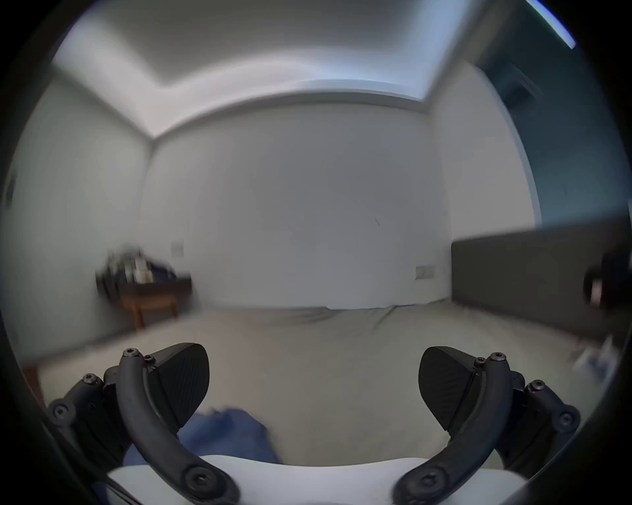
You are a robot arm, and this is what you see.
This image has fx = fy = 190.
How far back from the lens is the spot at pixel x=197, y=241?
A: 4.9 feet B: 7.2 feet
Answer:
A
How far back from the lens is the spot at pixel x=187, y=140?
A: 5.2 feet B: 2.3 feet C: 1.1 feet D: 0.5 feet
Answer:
A
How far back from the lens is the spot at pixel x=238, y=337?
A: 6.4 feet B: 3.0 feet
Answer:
B
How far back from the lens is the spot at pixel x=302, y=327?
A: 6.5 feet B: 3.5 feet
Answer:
B
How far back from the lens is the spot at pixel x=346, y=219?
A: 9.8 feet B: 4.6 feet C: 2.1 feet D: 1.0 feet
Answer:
B
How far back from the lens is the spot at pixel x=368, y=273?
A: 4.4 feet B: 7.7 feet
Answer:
A
